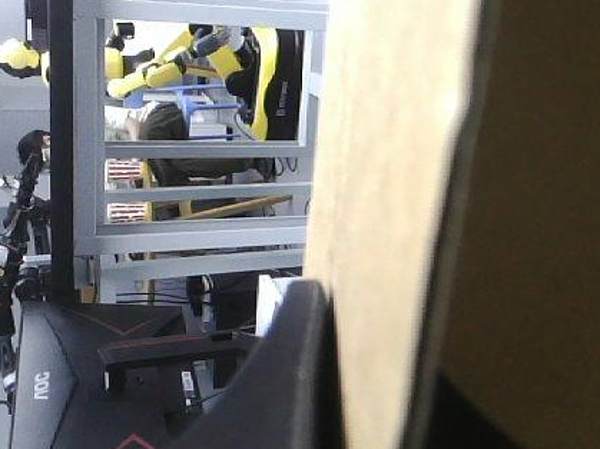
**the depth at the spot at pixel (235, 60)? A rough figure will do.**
3.2 m.

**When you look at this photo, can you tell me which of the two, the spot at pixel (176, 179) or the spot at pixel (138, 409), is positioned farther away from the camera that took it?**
The spot at pixel (176, 179).

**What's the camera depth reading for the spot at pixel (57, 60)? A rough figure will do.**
1.4 m.

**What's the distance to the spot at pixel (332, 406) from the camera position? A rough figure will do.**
0.1 m.

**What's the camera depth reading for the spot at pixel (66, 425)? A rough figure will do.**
1.5 m.

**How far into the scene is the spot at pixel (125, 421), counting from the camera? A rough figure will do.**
1.5 m.

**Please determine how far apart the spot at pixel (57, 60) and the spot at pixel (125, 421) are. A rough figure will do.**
0.8 m.

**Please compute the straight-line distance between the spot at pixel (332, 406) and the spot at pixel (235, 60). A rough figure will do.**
3.2 m.

